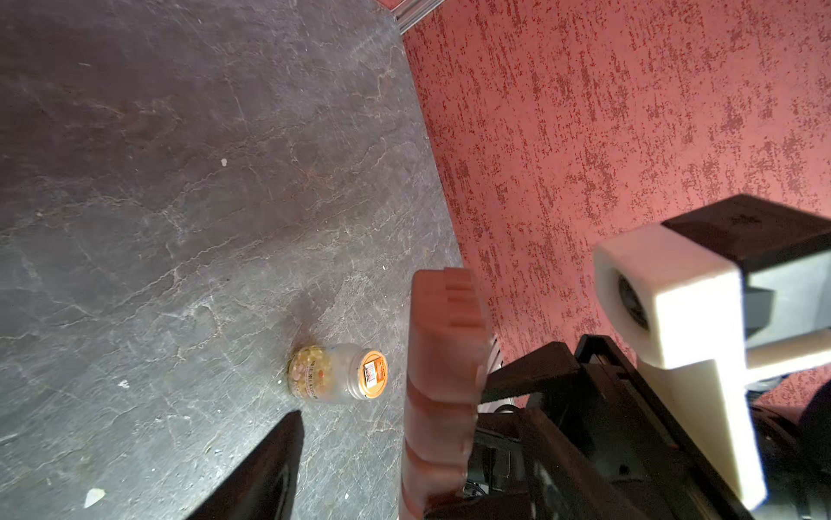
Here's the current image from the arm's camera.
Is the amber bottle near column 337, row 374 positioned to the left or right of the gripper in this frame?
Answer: left
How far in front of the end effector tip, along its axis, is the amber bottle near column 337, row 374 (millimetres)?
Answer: 123 mm
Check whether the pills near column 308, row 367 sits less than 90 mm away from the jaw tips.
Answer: no
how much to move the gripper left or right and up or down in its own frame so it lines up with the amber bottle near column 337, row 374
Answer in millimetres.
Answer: left by 62 mm; down by 109 mm
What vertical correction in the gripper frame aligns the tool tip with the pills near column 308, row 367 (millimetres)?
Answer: down by 119 mm
